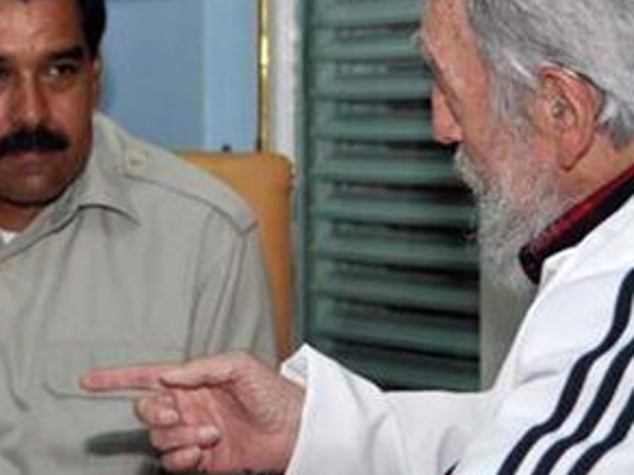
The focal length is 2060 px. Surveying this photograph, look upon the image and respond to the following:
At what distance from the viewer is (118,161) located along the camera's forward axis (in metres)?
2.91

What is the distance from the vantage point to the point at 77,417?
276 centimetres

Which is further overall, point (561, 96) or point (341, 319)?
point (341, 319)

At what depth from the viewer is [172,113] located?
13.6 ft

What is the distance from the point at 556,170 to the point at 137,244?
1159 millimetres

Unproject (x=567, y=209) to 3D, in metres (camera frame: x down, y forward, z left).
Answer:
(-0.02, 1.81, -0.22)

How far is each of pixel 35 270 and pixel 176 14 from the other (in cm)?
133

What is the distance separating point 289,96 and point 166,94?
291 mm

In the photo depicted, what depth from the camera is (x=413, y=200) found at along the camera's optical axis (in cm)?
381

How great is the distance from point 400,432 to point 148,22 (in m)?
2.13

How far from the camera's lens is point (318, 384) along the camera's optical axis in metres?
2.14

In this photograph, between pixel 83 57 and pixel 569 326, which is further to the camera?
pixel 83 57

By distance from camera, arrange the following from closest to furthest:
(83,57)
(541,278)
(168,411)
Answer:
(541,278) → (168,411) → (83,57)

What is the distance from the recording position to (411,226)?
3.83 metres

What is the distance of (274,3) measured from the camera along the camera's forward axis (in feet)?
13.0

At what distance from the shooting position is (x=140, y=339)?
2837mm

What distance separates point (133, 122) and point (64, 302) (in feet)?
4.78

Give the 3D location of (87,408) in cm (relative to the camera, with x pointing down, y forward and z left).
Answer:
(23, 277, 31)

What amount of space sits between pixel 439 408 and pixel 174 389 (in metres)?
0.28

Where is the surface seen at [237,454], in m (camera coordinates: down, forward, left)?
(0.23, 2.15, 0.08)

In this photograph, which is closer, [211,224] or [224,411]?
[224,411]

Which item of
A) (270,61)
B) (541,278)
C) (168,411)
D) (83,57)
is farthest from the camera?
(270,61)

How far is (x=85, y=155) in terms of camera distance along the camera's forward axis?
9.30 feet
